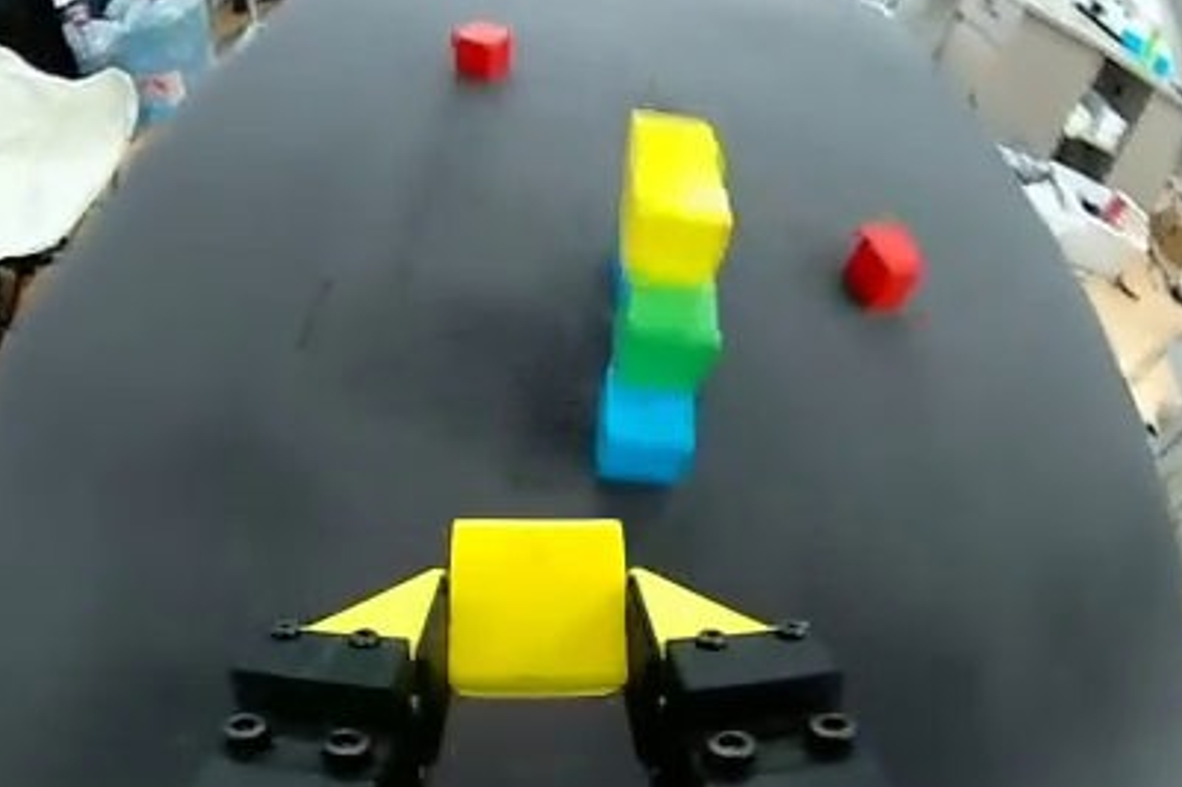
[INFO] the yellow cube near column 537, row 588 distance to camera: 10.1 centimetres
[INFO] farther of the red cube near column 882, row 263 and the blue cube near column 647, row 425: The red cube
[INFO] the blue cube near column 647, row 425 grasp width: 3.3 centimetres
